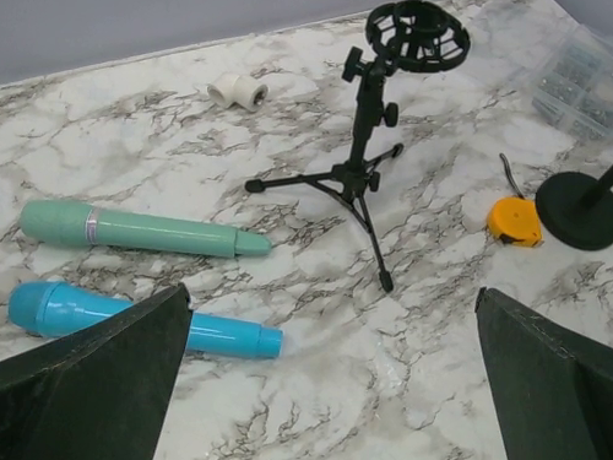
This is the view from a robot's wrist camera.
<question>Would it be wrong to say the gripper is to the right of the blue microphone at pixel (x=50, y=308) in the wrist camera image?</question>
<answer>No</answer>
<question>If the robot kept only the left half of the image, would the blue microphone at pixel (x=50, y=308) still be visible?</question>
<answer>Yes</answer>
